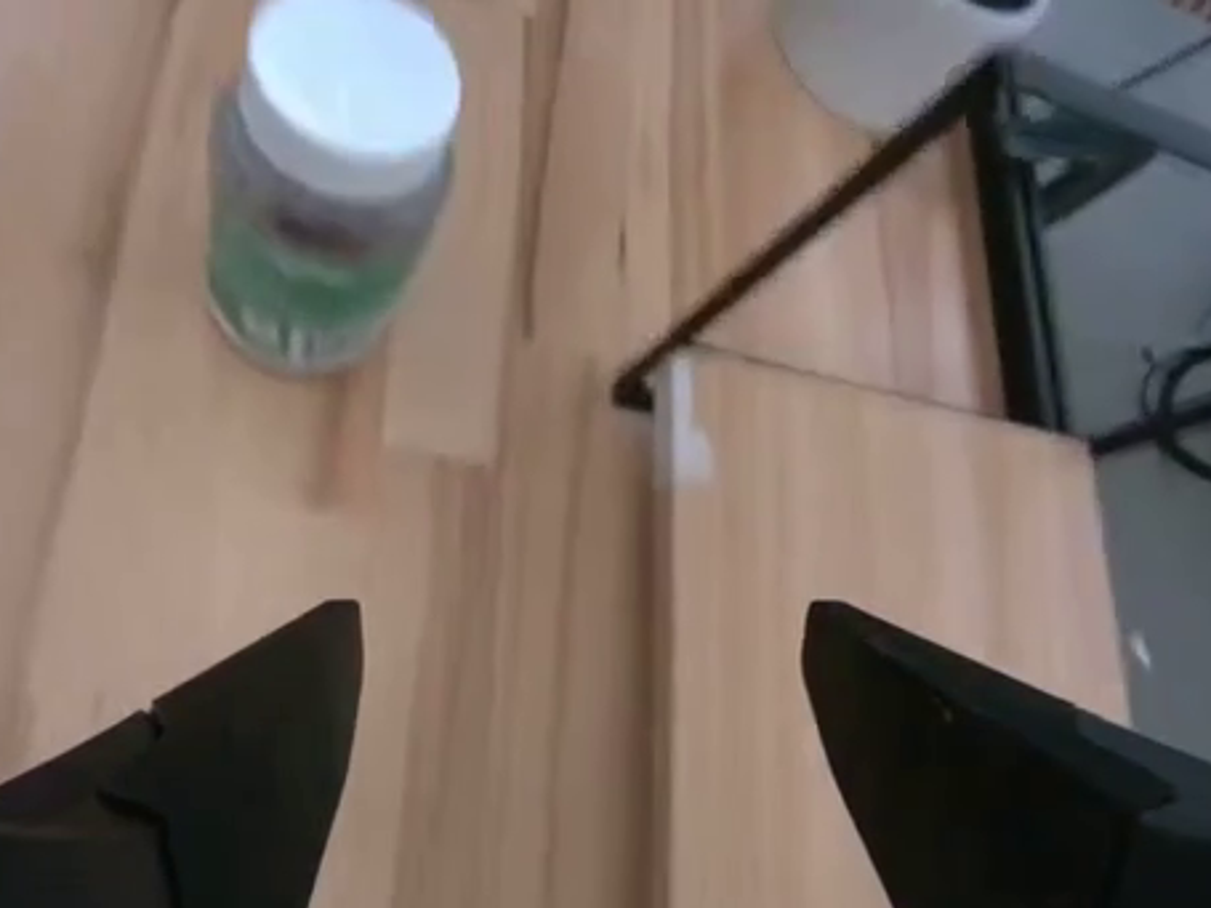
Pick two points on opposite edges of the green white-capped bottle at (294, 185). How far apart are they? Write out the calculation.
Real span ≈ 5.8 cm
Endpoints: (213, 184), (444, 189)
Span in pixels = √((444 − 213)² + (189 − 184)²) = 231 px
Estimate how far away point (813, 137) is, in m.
0.413
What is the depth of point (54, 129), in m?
0.287
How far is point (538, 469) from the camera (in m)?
0.315
